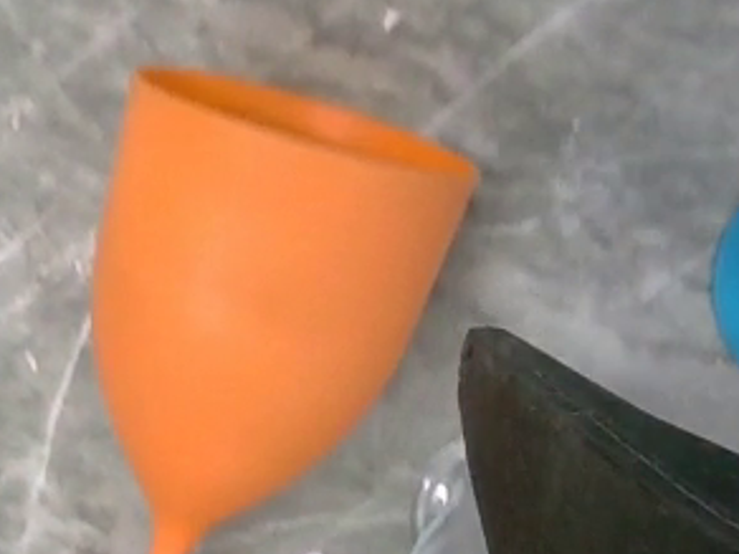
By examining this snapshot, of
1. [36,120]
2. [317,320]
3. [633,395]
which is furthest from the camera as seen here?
[633,395]

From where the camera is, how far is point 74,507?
1.073 feet

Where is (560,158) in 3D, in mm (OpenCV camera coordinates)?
(50, -32, 307)

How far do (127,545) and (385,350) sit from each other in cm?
12.5

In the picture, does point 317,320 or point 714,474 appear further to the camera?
point 317,320

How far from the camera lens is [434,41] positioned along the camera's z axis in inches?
11.72

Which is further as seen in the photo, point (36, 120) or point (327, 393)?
point (36, 120)

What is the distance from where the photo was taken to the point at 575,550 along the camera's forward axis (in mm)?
111

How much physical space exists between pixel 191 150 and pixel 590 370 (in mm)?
144

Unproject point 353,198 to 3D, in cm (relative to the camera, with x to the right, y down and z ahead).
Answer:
(-0.4, -1.6, 23.1)

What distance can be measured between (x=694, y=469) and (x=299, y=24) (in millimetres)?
217

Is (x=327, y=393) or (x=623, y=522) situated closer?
(x=623, y=522)

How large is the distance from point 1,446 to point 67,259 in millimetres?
63

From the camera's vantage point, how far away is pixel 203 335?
0.24m

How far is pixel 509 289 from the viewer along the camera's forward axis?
31.6 centimetres

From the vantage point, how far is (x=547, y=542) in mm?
119

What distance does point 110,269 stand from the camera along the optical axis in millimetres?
255

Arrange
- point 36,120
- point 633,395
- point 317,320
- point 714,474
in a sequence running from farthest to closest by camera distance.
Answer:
point 633,395 → point 36,120 → point 317,320 → point 714,474

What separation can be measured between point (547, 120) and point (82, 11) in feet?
0.42

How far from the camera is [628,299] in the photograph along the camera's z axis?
12.52 inches

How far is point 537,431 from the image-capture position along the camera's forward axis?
0.12 metres

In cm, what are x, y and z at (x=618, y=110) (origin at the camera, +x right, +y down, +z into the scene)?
(6.4, -4.5, 30.5)

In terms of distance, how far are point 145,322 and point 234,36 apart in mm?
90
